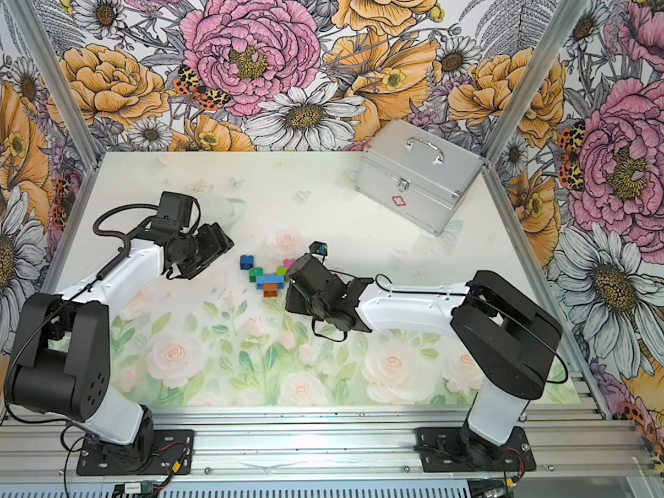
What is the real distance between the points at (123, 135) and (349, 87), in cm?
66.2
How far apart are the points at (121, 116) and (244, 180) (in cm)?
38.6
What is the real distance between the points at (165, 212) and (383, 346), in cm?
53.6
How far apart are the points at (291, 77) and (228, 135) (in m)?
0.27
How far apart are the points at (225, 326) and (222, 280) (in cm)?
11.0
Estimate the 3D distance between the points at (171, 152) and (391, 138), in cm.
64.6
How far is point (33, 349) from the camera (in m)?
0.44
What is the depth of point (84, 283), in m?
0.52
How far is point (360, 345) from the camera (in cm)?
88.4
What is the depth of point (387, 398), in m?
0.82
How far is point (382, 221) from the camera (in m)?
1.11
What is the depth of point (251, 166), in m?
1.23
